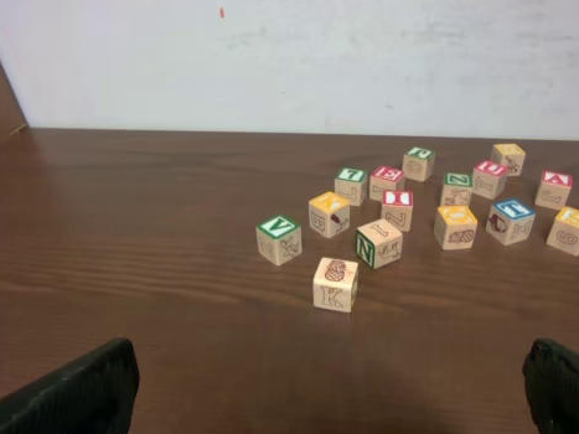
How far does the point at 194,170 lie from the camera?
0.54 meters

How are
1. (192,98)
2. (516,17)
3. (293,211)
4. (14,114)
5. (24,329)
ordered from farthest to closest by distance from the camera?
(14,114)
(192,98)
(516,17)
(293,211)
(24,329)

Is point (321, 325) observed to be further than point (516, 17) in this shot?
No

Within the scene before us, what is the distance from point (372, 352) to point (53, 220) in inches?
14.53

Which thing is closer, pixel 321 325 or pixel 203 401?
pixel 203 401

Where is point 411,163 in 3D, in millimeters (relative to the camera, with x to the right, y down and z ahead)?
(146, -65, 473)

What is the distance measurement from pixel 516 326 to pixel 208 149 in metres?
0.45

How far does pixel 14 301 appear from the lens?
1.165 feet

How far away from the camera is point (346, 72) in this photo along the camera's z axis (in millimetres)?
563

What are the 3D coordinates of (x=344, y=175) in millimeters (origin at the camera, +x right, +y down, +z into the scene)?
(60, -45, 437)

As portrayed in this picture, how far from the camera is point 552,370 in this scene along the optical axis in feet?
0.26

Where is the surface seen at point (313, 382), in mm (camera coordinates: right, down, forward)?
(16, 111, 268)

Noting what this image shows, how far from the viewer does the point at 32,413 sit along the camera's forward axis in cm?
6.7

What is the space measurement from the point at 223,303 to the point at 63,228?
0.714ft

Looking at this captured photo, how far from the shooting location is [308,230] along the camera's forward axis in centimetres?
41.0

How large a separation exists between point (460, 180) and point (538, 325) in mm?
175

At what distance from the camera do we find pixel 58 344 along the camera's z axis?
1.027ft

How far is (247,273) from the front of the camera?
1.189 ft

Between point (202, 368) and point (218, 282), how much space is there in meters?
0.09

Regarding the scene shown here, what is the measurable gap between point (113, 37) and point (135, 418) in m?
0.53

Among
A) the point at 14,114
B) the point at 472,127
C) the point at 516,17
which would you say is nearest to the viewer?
the point at 516,17

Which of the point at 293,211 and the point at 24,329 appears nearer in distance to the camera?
the point at 24,329

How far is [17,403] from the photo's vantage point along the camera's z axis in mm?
68
